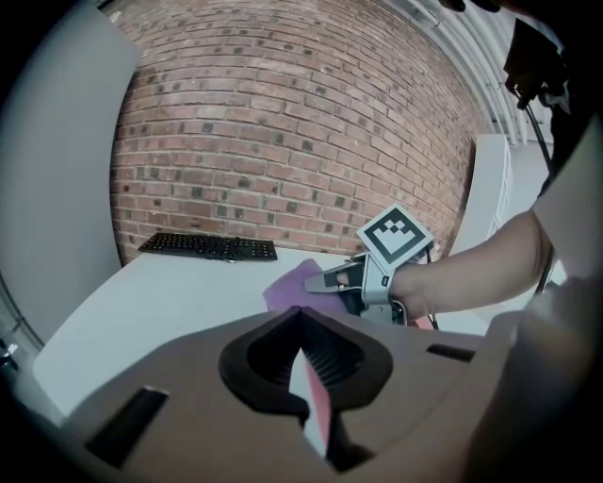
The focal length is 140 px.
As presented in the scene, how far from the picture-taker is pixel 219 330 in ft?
0.221

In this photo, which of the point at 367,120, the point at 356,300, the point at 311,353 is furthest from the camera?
the point at 367,120

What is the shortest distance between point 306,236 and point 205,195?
1.385ft

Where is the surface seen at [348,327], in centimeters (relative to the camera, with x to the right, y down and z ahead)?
(2.8, 5.2, 7.2)

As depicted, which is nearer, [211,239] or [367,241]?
[367,241]

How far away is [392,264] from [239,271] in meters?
0.355

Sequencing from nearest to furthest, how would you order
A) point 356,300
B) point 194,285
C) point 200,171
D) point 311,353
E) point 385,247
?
point 311,353
point 385,247
point 356,300
point 194,285
point 200,171

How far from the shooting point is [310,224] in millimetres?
578

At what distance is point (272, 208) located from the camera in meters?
0.521

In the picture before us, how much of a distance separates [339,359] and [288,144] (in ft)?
1.826

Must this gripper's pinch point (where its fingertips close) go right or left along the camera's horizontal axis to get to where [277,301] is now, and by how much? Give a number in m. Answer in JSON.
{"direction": "left", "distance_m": 0.047}

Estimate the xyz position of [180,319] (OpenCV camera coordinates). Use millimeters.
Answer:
(-210, 143, 187)

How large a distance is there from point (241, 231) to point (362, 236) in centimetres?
47.3

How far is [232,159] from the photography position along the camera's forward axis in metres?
0.428

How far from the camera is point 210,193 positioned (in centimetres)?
45.2

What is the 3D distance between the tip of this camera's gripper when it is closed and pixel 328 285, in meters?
0.090

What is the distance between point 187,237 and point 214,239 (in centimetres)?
9.6

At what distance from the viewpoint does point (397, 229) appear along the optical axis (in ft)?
0.460

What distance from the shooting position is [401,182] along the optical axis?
23.25 inches

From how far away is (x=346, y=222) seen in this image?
0.607m

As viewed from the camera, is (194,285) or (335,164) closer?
(194,285)

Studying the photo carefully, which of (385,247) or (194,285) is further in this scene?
(194,285)

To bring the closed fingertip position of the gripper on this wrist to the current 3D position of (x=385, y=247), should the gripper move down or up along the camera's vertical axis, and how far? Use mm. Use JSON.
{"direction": "up", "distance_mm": 44}

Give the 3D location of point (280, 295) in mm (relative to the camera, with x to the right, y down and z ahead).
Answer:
(-34, 101, 241)

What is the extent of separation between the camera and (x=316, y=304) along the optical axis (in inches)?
8.46

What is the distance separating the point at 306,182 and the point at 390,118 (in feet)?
1.677

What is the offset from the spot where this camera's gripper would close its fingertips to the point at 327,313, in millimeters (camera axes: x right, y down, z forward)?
(12, 1, -15)
